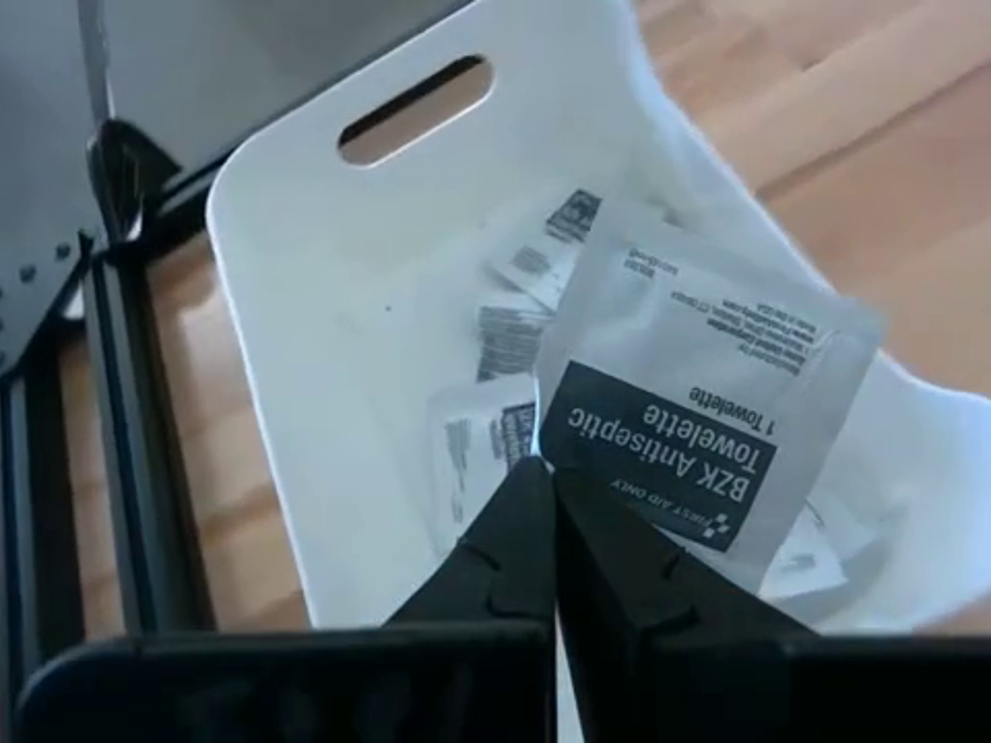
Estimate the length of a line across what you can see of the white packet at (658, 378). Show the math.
Physical span ~ 4.7 cm
Edge pixels: (550, 328), (824, 455)
Apparent span = sqrt((824 - 550)**2 + (455 - 328)**2) = 302 px
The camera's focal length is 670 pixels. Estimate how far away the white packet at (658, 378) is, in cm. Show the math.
Depth = focal length * physical span / apparent span = 670 * 4.7 / 302 = 10.4 cm
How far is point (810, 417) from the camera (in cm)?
10.3
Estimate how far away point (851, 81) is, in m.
0.239
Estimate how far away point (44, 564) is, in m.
0.235
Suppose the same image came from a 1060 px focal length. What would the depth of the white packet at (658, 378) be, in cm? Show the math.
Depth = focal length * physical span / apparent span = 1060 * 4.7 / 302 = 16.5 cm
